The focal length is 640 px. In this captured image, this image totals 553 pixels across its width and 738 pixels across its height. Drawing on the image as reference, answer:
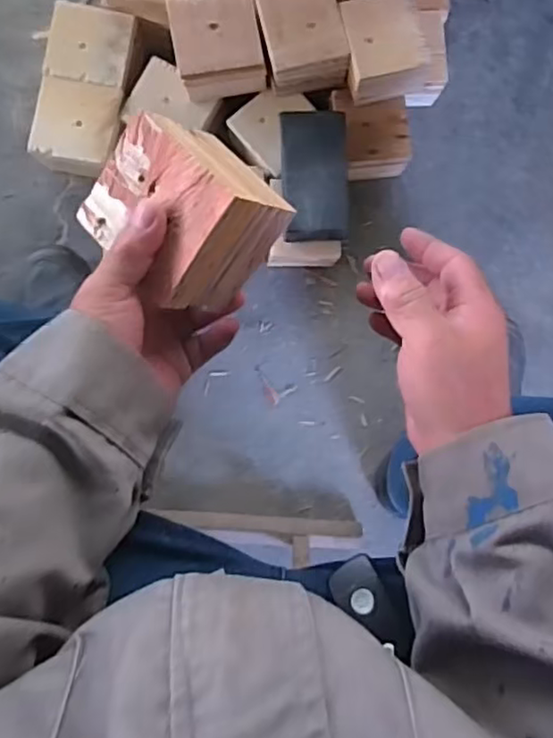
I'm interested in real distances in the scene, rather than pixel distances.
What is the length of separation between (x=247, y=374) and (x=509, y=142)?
45.2 cm

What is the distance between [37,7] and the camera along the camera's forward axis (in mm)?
815

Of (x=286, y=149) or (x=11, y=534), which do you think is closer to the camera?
(x=11, y=534)

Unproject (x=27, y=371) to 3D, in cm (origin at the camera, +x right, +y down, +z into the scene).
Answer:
(-13.5, 0.0, 36.1)

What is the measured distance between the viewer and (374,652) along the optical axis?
265 mm

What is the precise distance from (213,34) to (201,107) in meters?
0.09

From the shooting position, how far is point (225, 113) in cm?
75.9

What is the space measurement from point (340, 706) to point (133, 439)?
0.623 ft

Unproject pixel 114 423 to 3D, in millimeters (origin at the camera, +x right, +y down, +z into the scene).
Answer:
(-90, 29, 371)

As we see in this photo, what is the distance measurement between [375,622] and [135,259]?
0.26m

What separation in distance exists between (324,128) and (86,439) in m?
0.47

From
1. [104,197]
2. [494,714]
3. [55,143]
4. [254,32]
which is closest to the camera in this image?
[494,714]

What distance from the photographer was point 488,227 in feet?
2.57

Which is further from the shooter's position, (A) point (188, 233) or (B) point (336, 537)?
(B) point (336, 537)

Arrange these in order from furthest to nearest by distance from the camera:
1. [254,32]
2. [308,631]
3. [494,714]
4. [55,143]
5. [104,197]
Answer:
1. [55,143]
2. [254,32]
3. [104,197]
4. [494,714]
5. [308,631]

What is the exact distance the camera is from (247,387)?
0.80 m

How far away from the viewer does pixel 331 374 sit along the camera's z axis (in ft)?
2.67

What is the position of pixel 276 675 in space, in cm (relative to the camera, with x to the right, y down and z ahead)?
(0.1, 11.9, 26.5)

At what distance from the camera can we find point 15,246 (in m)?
0.84

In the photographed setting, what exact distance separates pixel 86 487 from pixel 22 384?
0.07 m

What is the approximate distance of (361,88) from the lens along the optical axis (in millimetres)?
669

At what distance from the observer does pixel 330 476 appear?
80.0 centimetres

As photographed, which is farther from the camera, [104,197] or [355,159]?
[355,159]
